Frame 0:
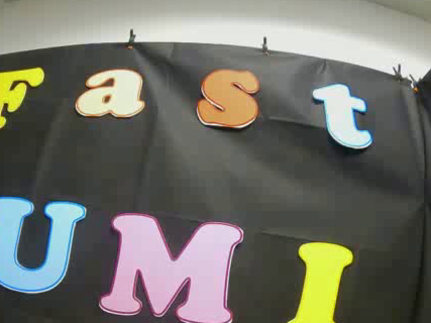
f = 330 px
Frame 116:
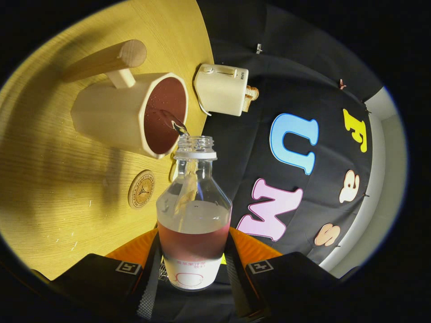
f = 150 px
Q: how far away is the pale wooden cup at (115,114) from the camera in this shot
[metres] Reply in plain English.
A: That's 0.062 metres.
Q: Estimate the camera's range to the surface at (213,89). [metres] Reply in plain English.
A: About 0.375 metres.
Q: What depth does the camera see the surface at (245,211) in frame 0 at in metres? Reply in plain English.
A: Depth: 0.862 metres.
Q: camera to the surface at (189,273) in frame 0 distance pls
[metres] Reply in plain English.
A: About 0.773 metres.
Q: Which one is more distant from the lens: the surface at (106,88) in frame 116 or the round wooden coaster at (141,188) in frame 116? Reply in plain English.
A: That's the round wooden coaster at (141,188) in frame 116.
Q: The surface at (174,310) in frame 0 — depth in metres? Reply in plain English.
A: It's roughly 0.726 metres from the lens.
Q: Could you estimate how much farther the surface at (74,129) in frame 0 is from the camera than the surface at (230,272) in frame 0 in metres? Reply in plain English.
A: Around 0.216 metres, I think.
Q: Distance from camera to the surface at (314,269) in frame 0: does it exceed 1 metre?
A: no
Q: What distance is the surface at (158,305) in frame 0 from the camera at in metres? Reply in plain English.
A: 0.729 metres or so.
